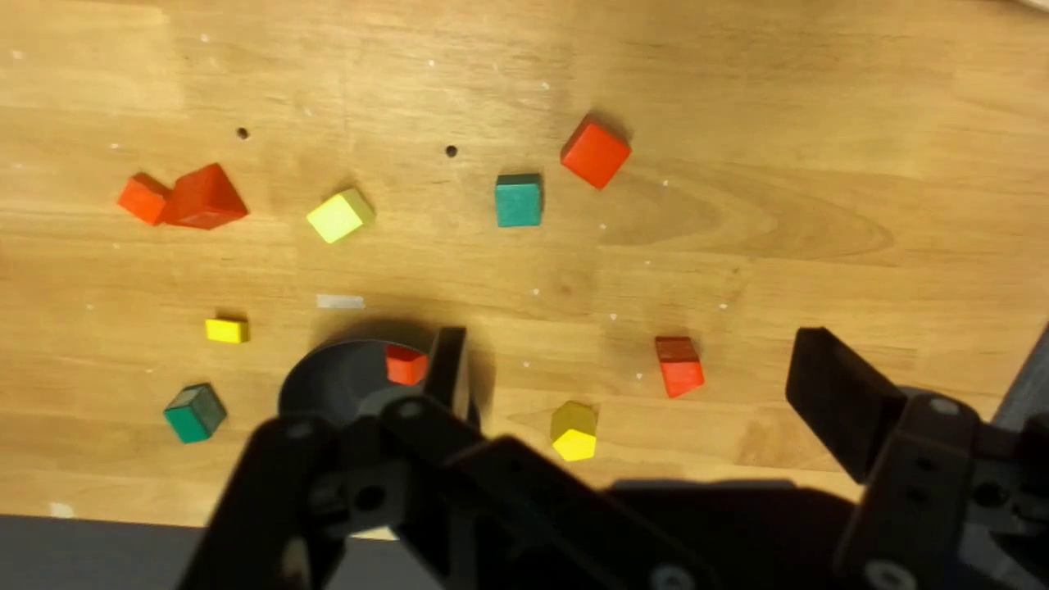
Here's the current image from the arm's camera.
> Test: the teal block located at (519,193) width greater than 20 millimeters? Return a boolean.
true
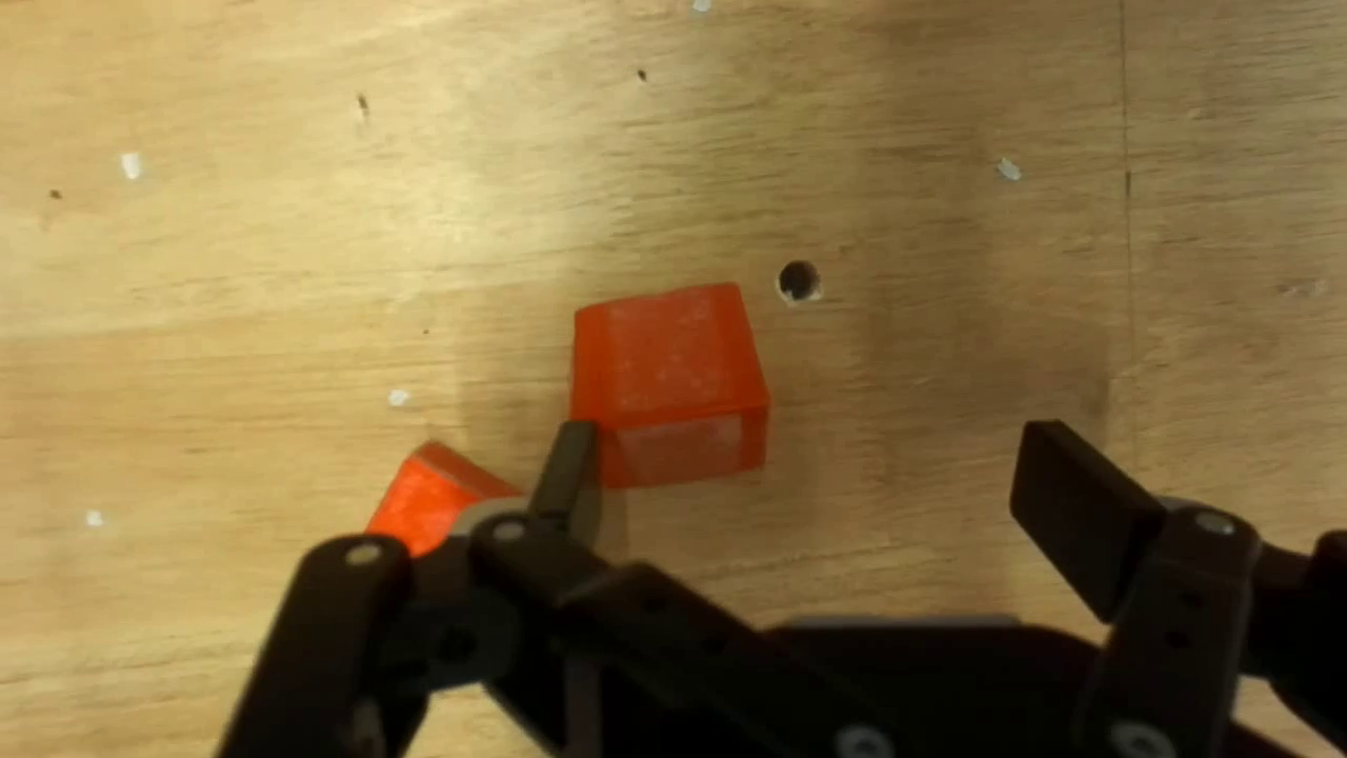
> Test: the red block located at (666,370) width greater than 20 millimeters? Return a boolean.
true
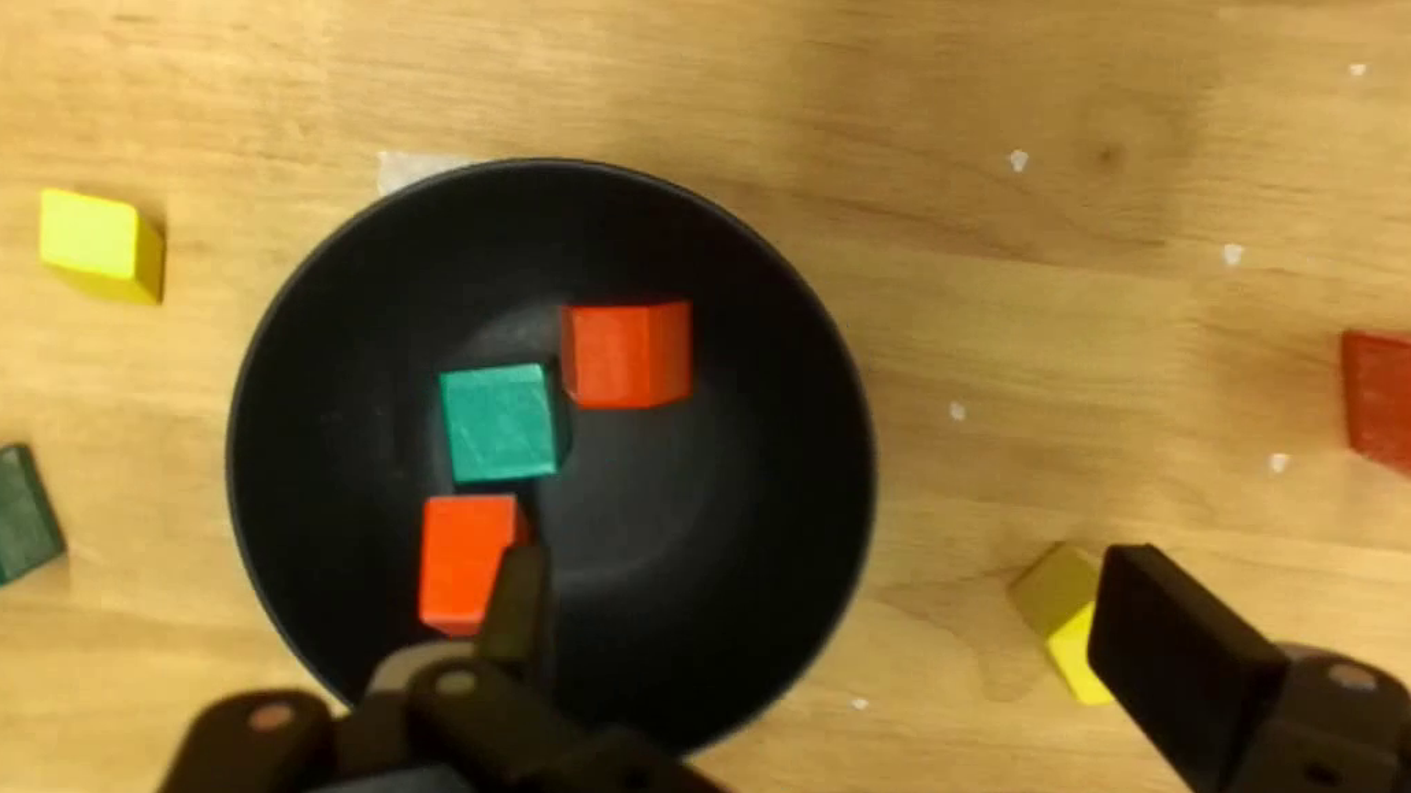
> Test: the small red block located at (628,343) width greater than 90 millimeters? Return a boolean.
false
